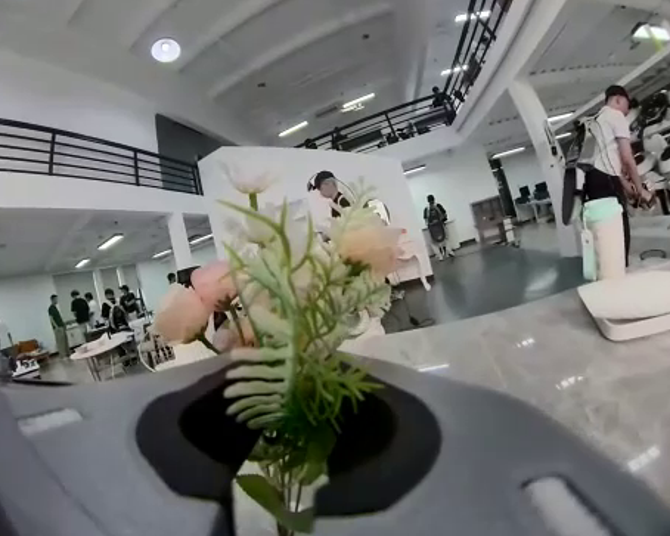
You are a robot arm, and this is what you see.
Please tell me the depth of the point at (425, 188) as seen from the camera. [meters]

5.40 m

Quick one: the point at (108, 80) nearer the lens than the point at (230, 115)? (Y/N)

Y

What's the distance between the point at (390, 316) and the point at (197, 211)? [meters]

4.01 m

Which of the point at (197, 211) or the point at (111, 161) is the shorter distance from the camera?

The point at (111, 161)

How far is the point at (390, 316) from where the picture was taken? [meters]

2.74 m

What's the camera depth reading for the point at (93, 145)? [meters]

1.97 m

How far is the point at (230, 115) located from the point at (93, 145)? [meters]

4.80 m

